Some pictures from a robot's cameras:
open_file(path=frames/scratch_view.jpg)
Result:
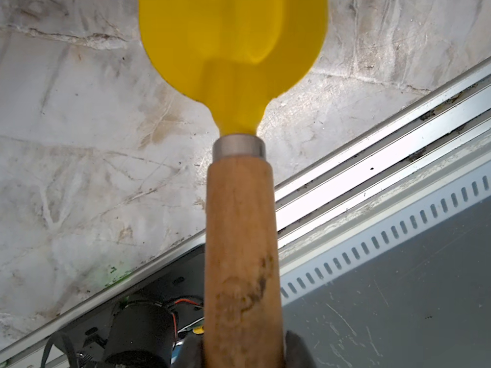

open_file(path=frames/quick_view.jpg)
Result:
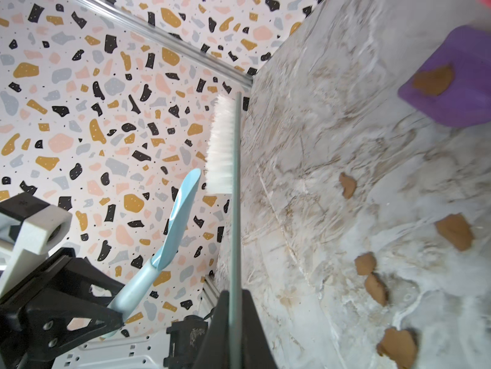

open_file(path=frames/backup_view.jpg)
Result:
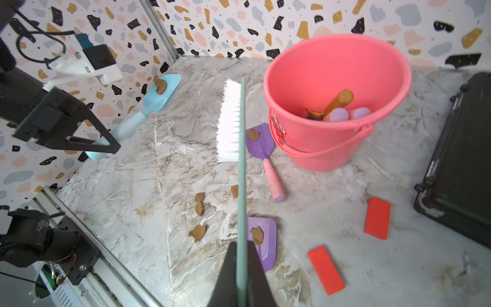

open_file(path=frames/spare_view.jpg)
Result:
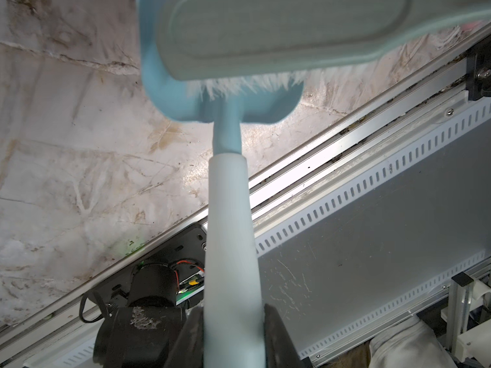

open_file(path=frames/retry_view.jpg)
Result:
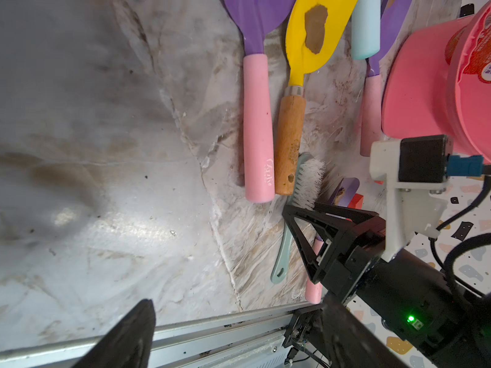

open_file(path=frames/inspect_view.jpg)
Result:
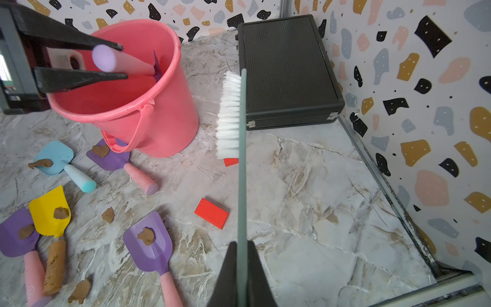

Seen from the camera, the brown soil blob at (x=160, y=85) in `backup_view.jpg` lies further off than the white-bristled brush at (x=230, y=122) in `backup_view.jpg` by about 21.6 centimeters.
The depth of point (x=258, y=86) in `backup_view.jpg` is 57.8 centimeters.
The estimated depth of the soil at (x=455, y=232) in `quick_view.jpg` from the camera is 19.7 centimeters.
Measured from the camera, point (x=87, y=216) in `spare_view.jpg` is 26.5 centimeters away.
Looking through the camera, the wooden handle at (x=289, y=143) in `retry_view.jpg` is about 18.1 centimeters away.
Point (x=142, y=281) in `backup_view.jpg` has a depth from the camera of 35.8 centimeters.
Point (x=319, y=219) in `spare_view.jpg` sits 36.2 centimeters from the camera.
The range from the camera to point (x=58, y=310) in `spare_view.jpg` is 31.5 centimeters.
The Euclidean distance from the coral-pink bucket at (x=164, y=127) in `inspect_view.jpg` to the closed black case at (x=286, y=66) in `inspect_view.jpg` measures 29.0 centimeters.
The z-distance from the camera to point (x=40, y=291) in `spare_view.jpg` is 29.1 centimeters.
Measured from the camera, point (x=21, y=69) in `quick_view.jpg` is 55.8 centimeters away.
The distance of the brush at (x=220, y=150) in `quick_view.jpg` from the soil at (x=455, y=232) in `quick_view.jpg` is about 22.5 centimeters.
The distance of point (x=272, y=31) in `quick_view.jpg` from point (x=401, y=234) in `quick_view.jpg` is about 62.7 centimeters.
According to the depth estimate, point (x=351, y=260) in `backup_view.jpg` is 29.0 centimeters from the camera.
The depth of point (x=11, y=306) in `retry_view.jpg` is 10.0 centimeters.
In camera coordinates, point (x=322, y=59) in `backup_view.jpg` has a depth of 34.2 centimeters.
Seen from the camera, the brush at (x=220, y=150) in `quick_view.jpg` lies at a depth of 12.2 centimeters.
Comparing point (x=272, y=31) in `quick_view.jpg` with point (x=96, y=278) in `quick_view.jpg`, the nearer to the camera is point (x=96, y=278) in `quick_view.jpg`.
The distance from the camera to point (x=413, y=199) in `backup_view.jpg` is 31.0 centimeters.
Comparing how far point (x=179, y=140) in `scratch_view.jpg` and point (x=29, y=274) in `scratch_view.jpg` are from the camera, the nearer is point (x=179, y=140) in `scratch_view.jpg`.
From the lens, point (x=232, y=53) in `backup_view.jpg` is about 73.1 centimeters away.
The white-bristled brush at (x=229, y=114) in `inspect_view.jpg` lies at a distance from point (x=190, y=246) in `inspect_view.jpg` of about 28.1 centimeters.
